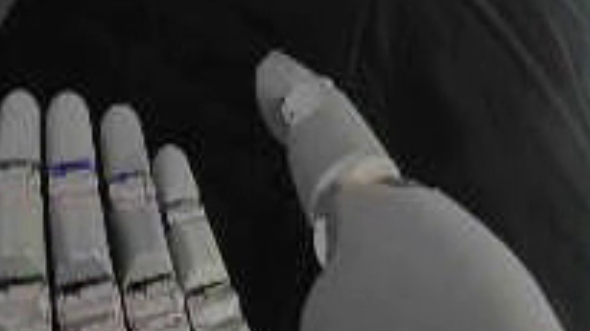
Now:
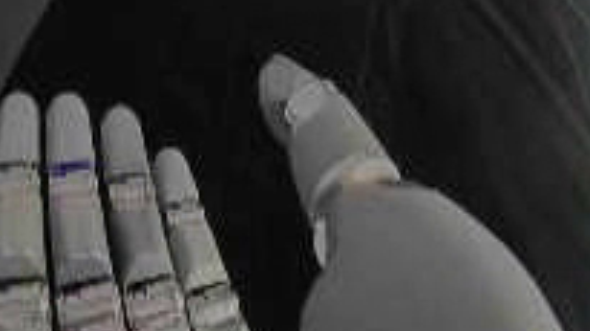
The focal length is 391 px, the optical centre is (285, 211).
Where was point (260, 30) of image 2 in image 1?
[256, 24]
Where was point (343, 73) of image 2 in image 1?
[339, 69]
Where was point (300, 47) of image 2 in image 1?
[297, 42]
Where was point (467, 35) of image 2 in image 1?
[461, 29]
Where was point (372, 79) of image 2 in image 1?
[364, 72]
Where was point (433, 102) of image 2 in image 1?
[426, 95]
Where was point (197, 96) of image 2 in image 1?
[184, 88]
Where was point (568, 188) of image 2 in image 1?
[562, 184]
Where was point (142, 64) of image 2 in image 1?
[129, 56]
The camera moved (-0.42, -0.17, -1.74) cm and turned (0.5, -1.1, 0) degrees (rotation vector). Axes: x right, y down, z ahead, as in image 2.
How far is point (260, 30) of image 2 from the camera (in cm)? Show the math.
In image 1: (256, 24)
Lens distortion: too large to triangulate
Estimated depth ≈ 77.3 cm
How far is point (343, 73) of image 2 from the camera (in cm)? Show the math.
In image 1: (339, 69)
Lens distortion: too large to triangulate
Estimated depth ≈ 85.9 cm
